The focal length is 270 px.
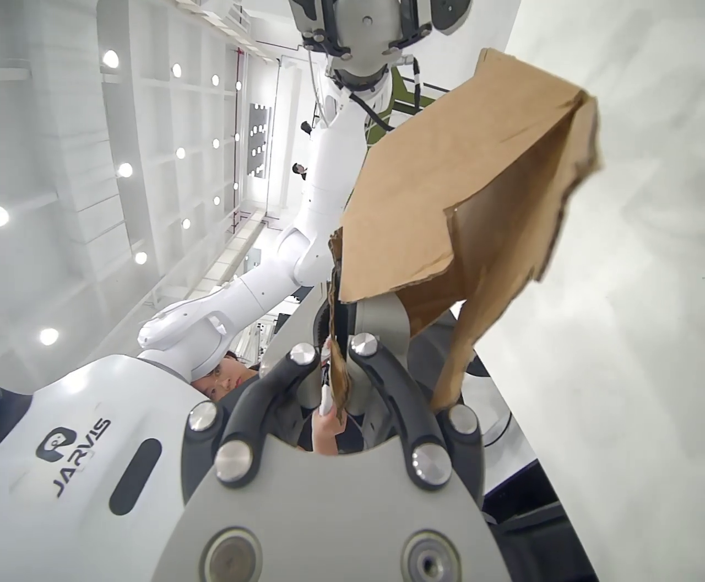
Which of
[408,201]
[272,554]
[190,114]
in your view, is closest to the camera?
[272,554]

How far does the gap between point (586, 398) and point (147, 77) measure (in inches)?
233.29

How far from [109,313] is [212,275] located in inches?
83.71

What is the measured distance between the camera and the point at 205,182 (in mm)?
5820

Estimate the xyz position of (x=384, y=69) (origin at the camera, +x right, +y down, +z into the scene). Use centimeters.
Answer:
(4.7, -22.3, 26.4)

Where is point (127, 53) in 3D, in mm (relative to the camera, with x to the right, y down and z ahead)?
(-3042, -3308, 3483)

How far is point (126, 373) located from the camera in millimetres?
325

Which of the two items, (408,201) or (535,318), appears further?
(535,318)

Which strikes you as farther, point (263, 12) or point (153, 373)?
point (263, 12)

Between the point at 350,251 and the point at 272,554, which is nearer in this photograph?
the point at 272,554

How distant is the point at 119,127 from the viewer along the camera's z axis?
380.4 centimetres

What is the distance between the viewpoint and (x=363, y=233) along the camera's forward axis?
86 mm

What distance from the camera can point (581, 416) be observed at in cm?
25.6

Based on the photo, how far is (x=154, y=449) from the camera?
26.8cm

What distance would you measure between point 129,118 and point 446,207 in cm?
548.2

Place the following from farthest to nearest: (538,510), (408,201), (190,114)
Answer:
(190,114) > (538,510) > (408,201)

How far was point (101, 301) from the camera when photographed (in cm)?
400.0

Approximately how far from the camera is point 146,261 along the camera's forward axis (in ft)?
15.51

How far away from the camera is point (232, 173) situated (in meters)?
6.69

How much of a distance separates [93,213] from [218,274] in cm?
261.7

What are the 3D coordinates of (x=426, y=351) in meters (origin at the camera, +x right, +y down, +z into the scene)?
(0.211, 0.170, 0.636)

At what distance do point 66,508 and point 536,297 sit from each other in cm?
54.3

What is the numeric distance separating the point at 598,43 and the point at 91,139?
5178 millimetres
